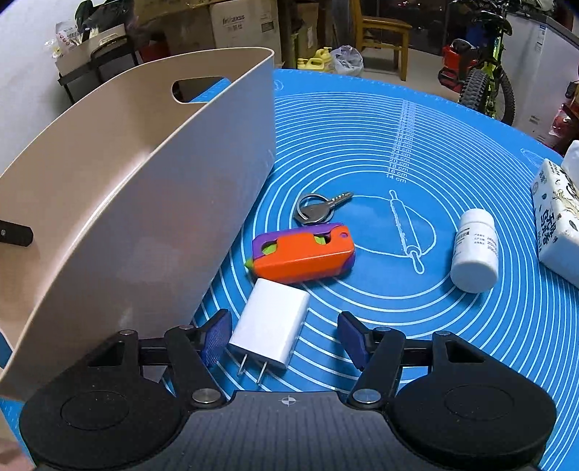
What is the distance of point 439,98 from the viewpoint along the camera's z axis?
0.383 metres

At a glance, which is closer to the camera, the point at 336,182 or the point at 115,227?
the point at 115,227

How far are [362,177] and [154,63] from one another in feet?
0.844

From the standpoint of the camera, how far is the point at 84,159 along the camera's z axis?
22.4cm

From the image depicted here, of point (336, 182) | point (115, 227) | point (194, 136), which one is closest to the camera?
point (115, 227)

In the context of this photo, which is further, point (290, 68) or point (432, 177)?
point (290, 68)

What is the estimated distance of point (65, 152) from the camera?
0.199 metres

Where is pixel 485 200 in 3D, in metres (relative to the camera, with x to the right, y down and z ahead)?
(0.206, -0.041, 0.231)

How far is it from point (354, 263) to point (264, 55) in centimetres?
18.5

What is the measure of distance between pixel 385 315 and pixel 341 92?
1.166ft

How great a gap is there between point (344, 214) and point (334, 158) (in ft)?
0.264

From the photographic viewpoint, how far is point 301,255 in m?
0.178

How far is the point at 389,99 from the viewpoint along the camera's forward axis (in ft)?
1.214

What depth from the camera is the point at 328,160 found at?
273 mm

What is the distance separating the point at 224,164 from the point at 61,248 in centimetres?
21.1

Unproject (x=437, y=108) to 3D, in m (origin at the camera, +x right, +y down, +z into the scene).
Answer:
(0.236, -0.208, 0.357)

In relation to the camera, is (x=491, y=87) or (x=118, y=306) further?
(x=491, y=87)

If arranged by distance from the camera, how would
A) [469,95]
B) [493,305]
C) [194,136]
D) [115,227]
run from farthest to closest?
[469,95], [493,305], [194,136], [115,227]

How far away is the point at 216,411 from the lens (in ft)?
0.163

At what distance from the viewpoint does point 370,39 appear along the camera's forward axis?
159.6cm

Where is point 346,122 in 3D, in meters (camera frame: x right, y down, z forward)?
(0.073, -0.145, 0.323)

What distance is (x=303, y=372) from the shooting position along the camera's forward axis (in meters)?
0.150

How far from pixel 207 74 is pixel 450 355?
0.960 ft
